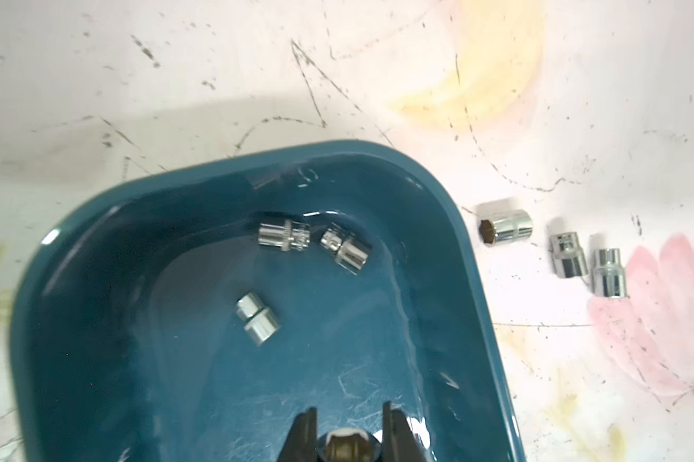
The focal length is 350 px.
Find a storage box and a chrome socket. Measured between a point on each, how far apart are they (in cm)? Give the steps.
Storage box: at (79, 364), depth ≈ 13.6 cm
Chrome socket: at (348, 458), depth ≈ 7.9 cm
Gap in the image plane ≈ 10.3 cm
Depth gap = 13.6 − 7.9 = 5.7 cm
Distance = √(gap in the image plane² + depth gap²) = √(10.3² + 5.7²) = 11.8 cm
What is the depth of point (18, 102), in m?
0.17
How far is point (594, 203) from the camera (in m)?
0.24
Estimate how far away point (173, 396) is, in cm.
17.6
